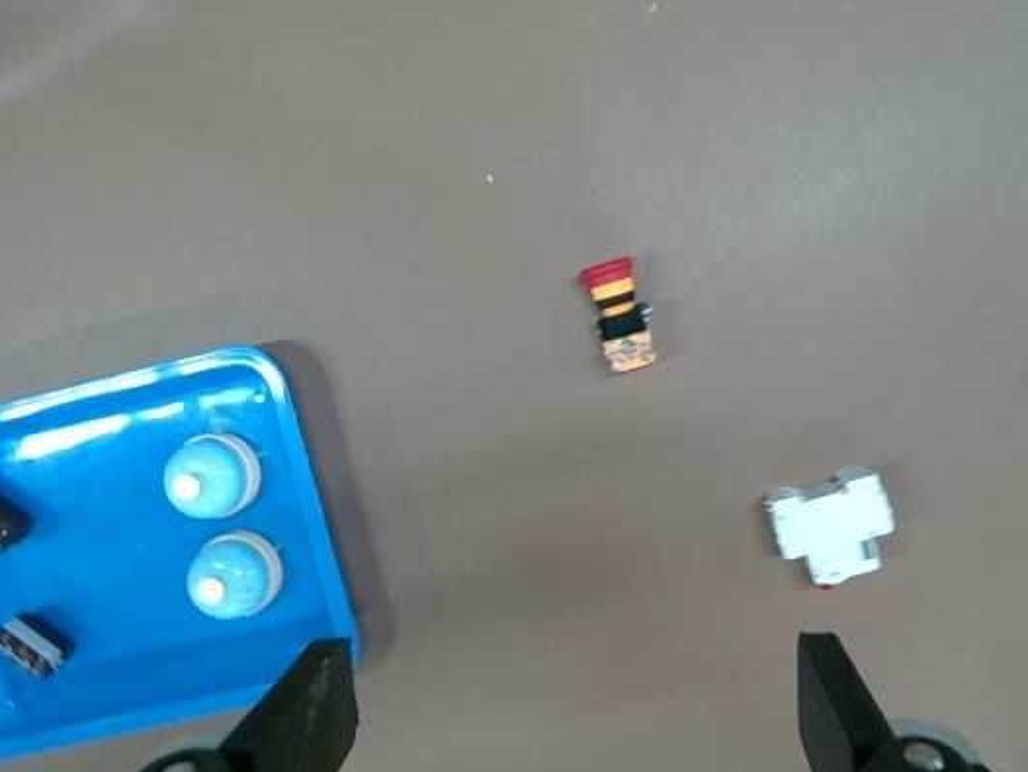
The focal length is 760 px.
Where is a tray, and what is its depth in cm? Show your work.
Pixel: (102, 561)
Edge pixels: (98, 382), (182, 717)
Apparent size = sqrt((182 - 98)^2 + (717 - 382)^2) = 345 px
Actual size ≈ 26.4 cm
Depth = focal length * actual size / apparent size = 760 * 26.4 / 345 = 58.2 cm
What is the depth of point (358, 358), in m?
0.570
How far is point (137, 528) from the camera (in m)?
0.588
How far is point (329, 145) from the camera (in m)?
0.555
